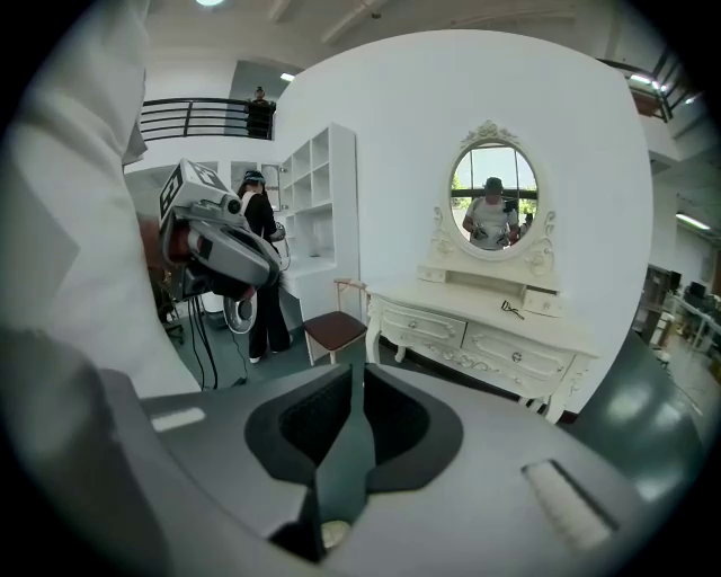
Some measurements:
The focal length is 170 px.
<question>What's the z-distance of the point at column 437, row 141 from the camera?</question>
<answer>31.4 in</answer>
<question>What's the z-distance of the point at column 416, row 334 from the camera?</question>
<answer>28.4 in</answer>
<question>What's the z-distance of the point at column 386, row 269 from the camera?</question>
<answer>52.2 in</answer>
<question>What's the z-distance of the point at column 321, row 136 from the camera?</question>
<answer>45.8 in</answer>
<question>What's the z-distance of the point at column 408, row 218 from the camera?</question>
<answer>42.8 in</answer>
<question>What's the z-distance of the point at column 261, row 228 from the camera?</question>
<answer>39.8 in</answer>
